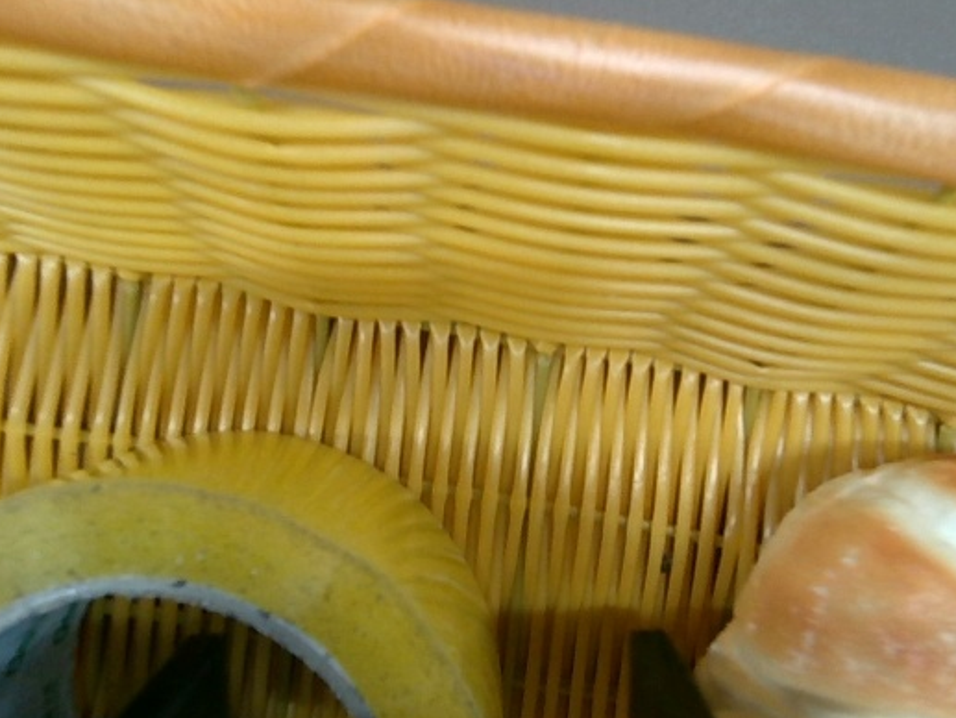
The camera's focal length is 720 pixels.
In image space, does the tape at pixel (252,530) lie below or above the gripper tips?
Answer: above
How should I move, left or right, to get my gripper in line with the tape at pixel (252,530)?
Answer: left
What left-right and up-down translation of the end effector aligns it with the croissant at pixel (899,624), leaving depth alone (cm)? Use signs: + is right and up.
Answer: 7.7, 2.7
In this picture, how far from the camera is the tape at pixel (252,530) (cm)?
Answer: 10.7
